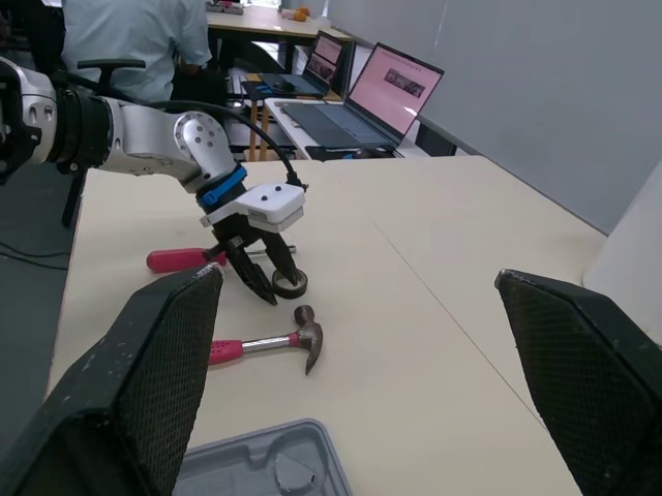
pixel (260,259) z distance from camera = 47.9 centimetres.
depth reading for pixel (239,224) = 39.2 centimetres.
farther from viewpoint pixel (200,361) vs pixel (349,460) = Pixel (349,460).
camera-to-pixel (543,403) distance = 8.2 centimetres.
pixel (421,265) range from camera = 52.0 centimetres.
pixel (68,159) depth = 31.5 centimetres.
